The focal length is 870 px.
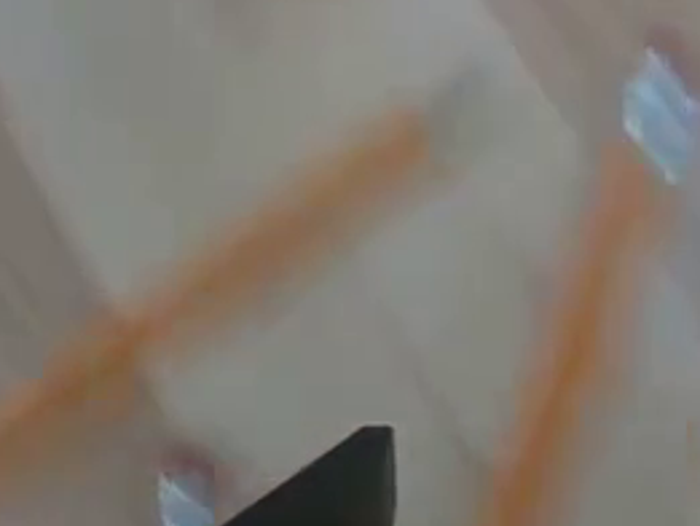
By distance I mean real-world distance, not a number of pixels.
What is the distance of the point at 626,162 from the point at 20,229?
0.119 meters

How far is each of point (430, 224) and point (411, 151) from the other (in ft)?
0.046

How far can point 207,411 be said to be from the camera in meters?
0.168

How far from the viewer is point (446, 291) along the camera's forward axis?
6.21 inches

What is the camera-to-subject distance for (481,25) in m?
0.163

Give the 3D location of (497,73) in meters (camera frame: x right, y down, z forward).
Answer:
(0.028, -0.035, 0.161)

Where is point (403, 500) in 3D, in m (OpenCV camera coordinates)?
(0.010, 0.043, 0.155)

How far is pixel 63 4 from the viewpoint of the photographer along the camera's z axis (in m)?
0.189

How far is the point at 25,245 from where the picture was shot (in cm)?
18.4

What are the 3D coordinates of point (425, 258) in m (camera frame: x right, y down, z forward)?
(0.014, -0.001, 0.160)

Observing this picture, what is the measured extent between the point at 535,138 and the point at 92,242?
0.088 metres

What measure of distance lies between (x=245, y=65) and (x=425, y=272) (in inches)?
2.14

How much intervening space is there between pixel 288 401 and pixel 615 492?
0.061 metres

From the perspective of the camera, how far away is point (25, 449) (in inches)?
6.99

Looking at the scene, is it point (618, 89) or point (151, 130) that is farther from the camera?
point (151, 130)

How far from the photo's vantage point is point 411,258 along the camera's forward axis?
161 millimetres

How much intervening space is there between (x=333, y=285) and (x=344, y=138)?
2.8cm

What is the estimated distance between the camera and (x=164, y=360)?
6.75 inches

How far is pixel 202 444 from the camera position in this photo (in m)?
0.167

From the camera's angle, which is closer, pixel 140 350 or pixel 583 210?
pixel 583 210

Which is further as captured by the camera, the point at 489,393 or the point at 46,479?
the point at 46,479
